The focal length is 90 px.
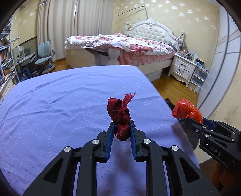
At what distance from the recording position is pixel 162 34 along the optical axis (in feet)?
5.60

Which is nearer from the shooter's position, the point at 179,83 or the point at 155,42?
the point at 155,42

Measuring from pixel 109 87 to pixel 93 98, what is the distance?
6.5 cm

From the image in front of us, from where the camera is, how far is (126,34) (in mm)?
2476

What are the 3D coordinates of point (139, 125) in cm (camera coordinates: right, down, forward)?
(4.0, 5.0, 18.9)

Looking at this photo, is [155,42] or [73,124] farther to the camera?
[155,42]

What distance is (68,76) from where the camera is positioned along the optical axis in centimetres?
32.7

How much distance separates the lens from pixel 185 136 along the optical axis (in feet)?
0.54

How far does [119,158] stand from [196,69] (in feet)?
6.85

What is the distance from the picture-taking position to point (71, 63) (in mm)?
1644

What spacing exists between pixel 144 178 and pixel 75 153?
0.12m

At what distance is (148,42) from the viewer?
1322mm

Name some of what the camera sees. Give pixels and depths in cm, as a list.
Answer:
- knotted dark red ribbon (120, 114): 11.0 cm
- purple tablecloth (60, 96): 23.5 cm

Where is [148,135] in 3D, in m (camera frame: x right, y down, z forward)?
(0.054, 0.067, 0.172)

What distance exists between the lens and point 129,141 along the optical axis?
0.16 metres

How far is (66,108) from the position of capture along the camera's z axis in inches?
8.10

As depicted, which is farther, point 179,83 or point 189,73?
point 179,83

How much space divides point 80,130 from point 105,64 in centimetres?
80.4
